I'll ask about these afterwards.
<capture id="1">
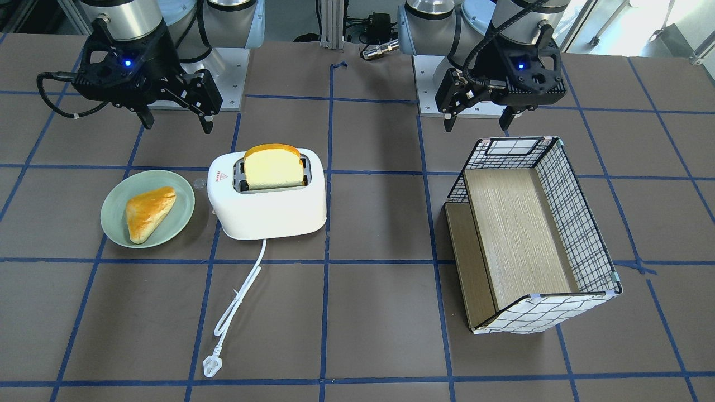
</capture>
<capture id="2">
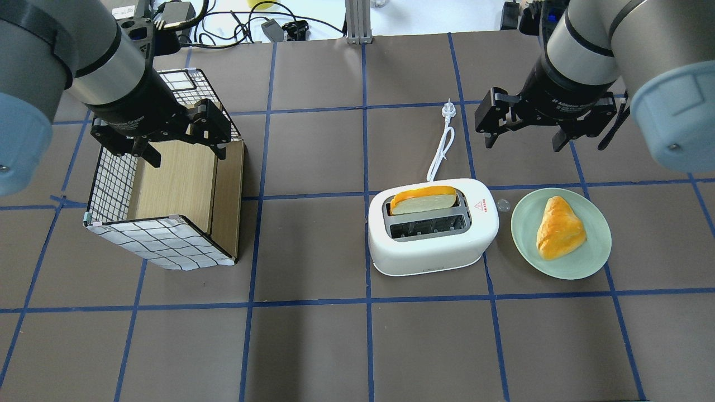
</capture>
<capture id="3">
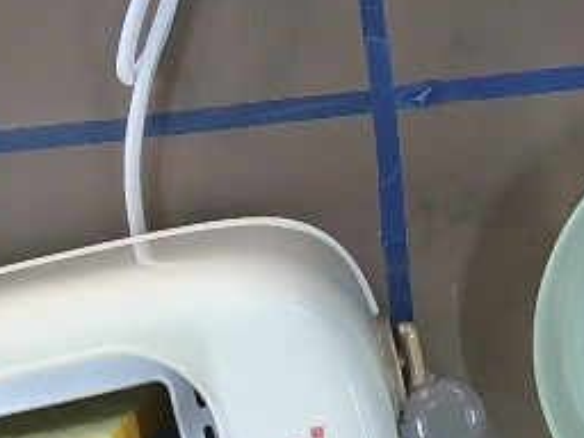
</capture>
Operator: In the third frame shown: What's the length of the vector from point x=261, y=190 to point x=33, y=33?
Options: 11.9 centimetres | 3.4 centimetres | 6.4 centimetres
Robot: 11.9 centimetres
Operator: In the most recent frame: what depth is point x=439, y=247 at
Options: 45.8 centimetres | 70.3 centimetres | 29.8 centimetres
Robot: 45.8 centimetres
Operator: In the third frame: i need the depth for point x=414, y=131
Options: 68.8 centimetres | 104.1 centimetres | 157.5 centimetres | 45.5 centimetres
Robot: 45.5 centimetres
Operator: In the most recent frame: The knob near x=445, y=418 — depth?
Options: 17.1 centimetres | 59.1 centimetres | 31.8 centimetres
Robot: 31.8 centimetres
